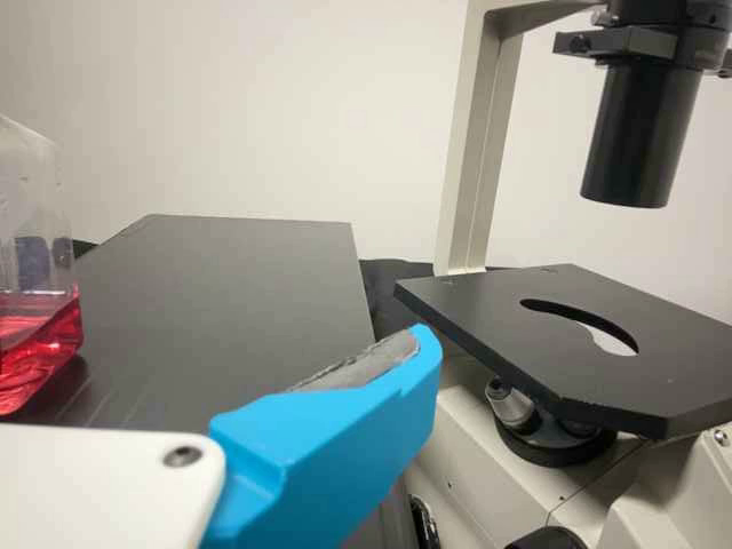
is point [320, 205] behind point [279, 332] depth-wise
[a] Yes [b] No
[a] Yes

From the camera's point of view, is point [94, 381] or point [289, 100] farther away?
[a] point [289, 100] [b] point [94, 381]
[a] point [289, 100]

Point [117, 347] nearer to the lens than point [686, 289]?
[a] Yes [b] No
[a] Yes

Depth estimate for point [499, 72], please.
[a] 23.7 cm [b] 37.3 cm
[b] 37.3 cm

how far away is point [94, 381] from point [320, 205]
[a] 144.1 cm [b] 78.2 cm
[b] 78.2 cm

